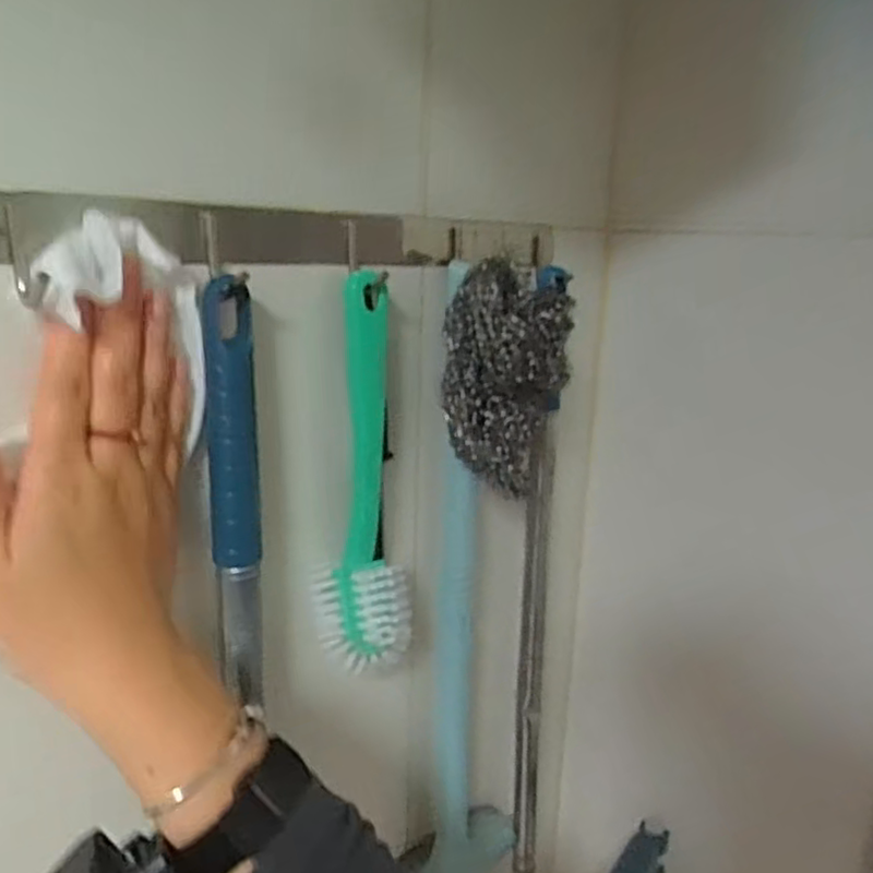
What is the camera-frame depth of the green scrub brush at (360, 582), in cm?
39.6
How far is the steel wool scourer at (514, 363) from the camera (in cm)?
42.1
